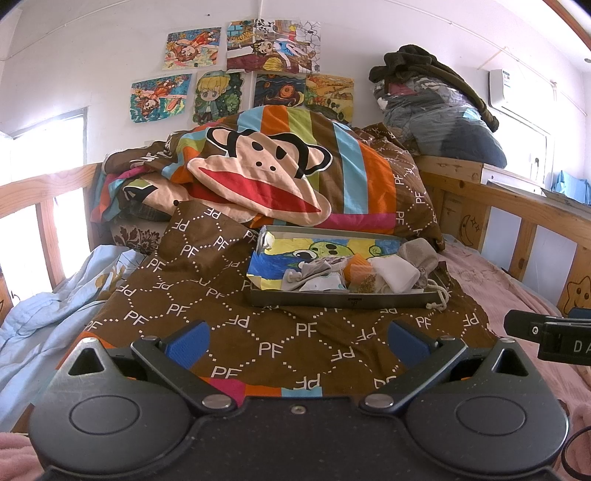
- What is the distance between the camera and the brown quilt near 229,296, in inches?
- 18.1 in or so.
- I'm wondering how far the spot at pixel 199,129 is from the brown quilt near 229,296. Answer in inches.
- That's roughly 20.5 in.
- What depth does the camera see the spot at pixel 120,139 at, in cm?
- Its depth is about 132.3 cm.
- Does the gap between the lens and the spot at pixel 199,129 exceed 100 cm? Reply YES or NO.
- NO
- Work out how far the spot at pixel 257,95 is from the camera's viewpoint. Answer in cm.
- Roughly 131.1 cm.
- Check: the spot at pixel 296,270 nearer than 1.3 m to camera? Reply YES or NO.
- YES
